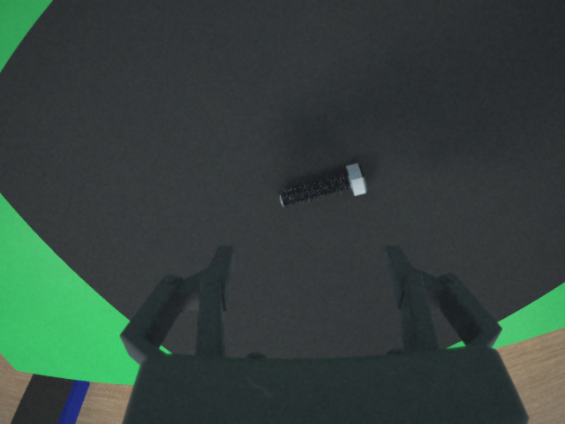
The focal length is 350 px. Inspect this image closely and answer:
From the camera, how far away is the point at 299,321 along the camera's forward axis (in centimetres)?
24.5

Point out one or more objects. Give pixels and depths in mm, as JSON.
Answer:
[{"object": "bolt", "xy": [323, 187], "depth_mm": 177}]

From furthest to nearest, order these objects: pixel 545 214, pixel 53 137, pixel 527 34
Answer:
pixel 545 214 → pixel 53 137 → pixel 527 34

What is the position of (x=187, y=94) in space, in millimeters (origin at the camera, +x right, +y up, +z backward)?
(-47, 58, -163)

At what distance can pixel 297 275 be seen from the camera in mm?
222

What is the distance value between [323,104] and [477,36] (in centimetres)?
8.8

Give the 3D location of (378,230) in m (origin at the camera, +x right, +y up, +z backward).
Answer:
(0.057, -0.011, -0.203)

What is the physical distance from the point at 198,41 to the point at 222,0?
23 mm

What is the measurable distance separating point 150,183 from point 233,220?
0.052 meters

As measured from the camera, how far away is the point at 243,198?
0.633ft

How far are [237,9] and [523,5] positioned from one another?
5.80 inches

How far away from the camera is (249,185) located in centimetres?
18.9

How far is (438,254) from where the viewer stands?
0.213 m

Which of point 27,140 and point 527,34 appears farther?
point 27,140

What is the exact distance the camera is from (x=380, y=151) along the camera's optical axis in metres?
0.177

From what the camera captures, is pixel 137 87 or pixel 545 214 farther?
pixel 545 214

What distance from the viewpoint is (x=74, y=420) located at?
1.547 meters

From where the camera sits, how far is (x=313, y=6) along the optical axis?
0.140 m
